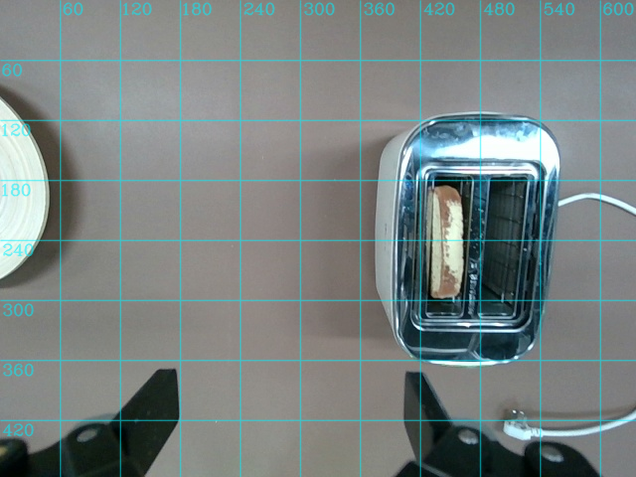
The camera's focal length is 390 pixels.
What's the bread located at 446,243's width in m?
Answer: 0.03 meters
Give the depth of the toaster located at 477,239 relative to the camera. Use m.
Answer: 0.38 meters
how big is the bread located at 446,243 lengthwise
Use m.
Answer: 0.11 meters
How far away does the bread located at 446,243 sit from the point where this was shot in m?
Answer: 0.37 meters
